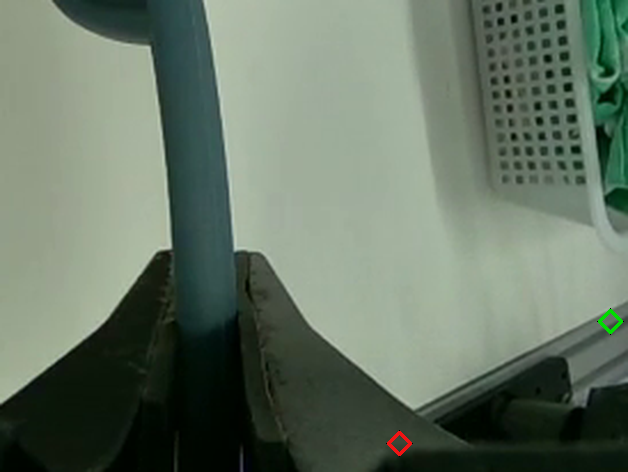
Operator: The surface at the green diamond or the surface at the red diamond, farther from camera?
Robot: the surface at the green diamond
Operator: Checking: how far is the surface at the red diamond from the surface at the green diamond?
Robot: 803 mm
